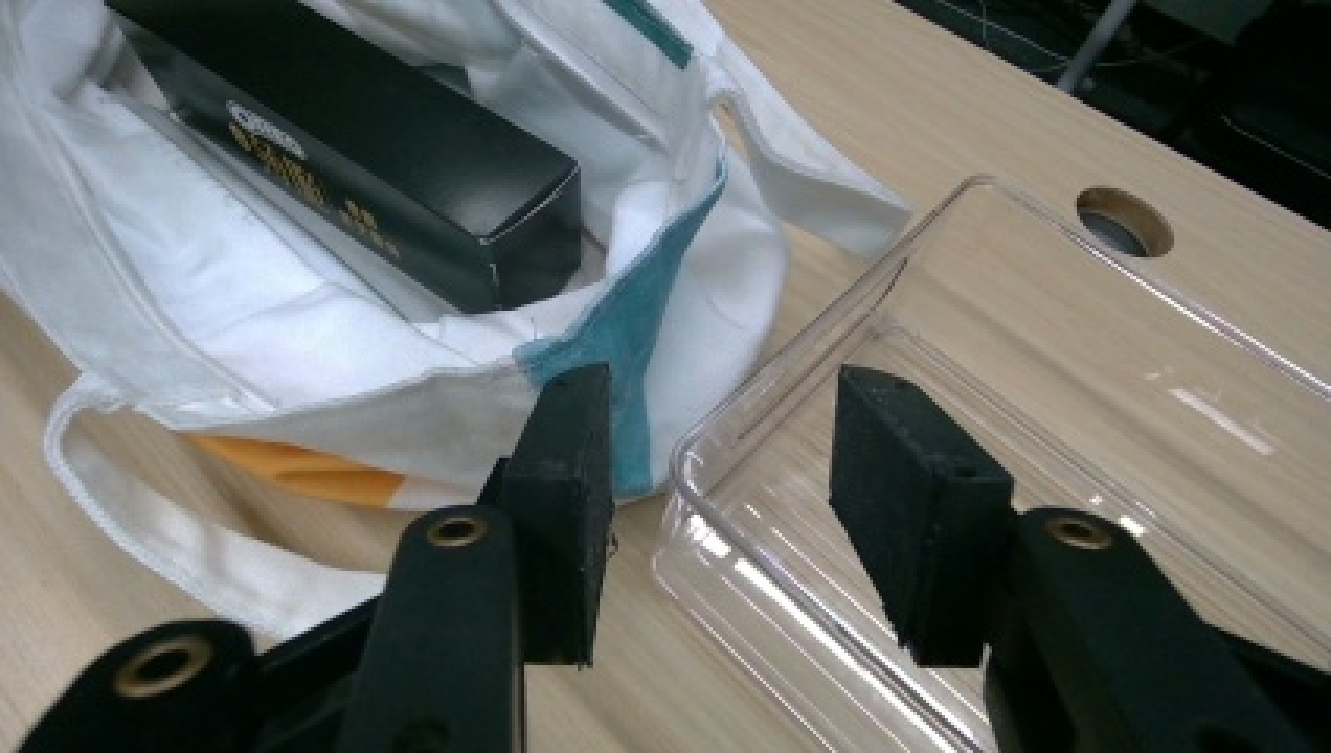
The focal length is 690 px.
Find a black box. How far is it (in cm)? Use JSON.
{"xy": [422, 174], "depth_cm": 22.0}
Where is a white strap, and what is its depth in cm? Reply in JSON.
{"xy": [265, 588], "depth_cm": 17.3}
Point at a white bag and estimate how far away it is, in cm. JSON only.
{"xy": [224, 334], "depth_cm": 21.7}
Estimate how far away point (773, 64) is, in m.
0.378
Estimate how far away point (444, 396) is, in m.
0.144
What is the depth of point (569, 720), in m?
0.190
